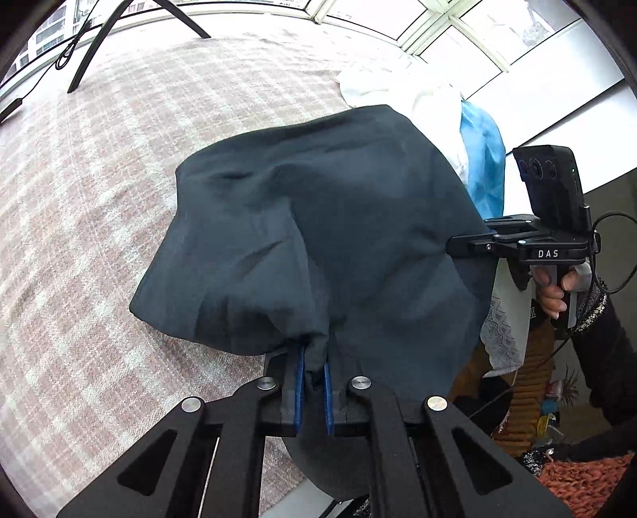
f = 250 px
What's the distance to the spot at (x=215, y=83) from the camera position?
=> 19.7 centimeters
Given 12 centimeters, is the spot at (x=391, y=149) nearer the camera than that? Yes or no?
=> No
Which is nearest the camera out of the spot at (x=262, y=168) and the spot at (x=491, y=367)?
=> The spot at (x=262, y=168)
How far would I have to move to get from the spot at (x=319, y=120) to the spot at (x=491, y=367) in a straight line?
=> 114.1 centimeters
By what amount is the spot at (x=319, y=120) deeper than the spot at (x=206, y=209)?
=> 2.7 centimeters
The spot at (x=169, y=326) is how far from the camera?
=> 10.4 centimeters
